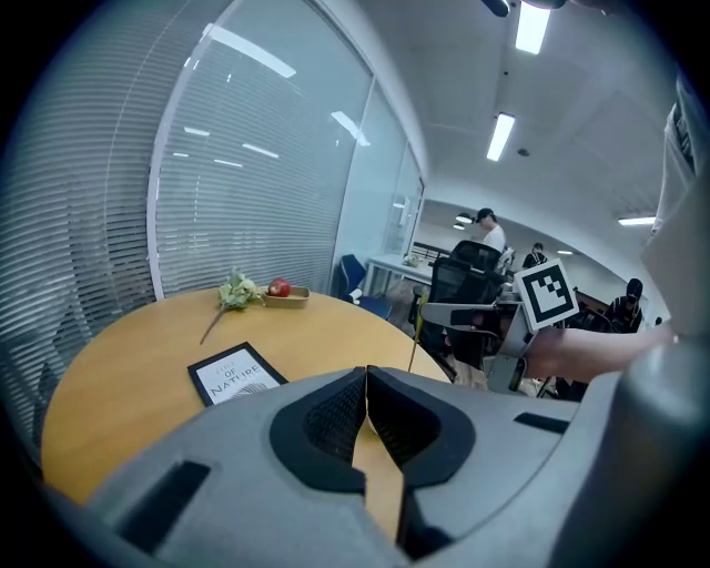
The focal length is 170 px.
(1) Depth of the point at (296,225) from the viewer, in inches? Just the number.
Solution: 35
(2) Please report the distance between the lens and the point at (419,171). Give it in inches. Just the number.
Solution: 103
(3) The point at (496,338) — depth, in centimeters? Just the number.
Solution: 17
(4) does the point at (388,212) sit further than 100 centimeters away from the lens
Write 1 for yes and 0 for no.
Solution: 1
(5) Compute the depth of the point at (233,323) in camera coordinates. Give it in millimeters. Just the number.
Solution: 420
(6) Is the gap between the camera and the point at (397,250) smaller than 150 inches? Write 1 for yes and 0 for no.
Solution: 1
